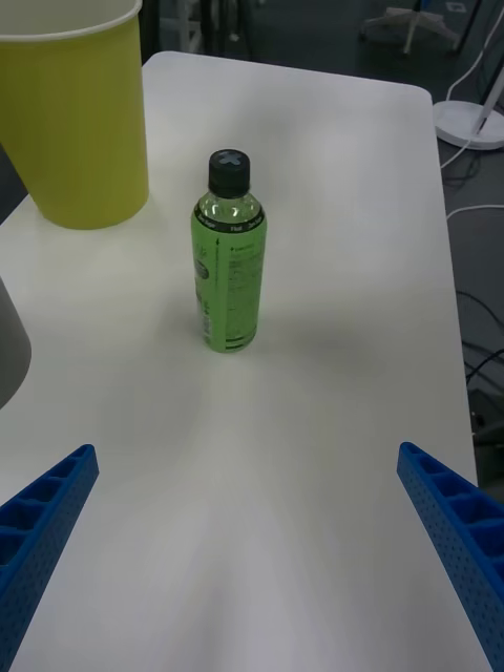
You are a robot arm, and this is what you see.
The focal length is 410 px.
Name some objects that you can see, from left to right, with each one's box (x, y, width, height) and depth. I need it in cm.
yellow bucket: [0, 0, 148, 229], 43.3 cm
green bottle: [191, 149, 76, 204], 31.4 cm
black cable: [200, 0, 15, 56], 161.9 cm
office chair: [360, 0, 99, 56], 305.0 cm
white round lamp base: [434, 101, 70, 49], 238.1 cm
black cable: [442, 151, 39, 41], 223.1 cm
black cable: [462, 340, 42, 26], 150.9 cm
black cable: [476, 35, 28, 74], 279.0 cm

